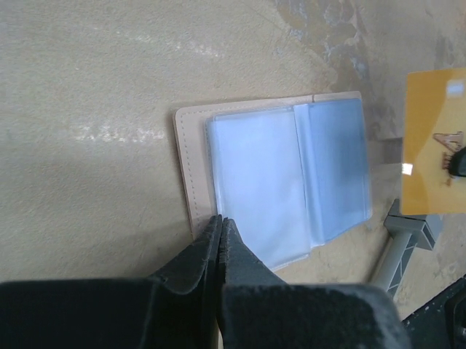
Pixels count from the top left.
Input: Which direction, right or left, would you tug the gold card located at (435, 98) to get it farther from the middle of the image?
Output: Right
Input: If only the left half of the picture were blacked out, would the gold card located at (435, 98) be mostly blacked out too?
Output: No
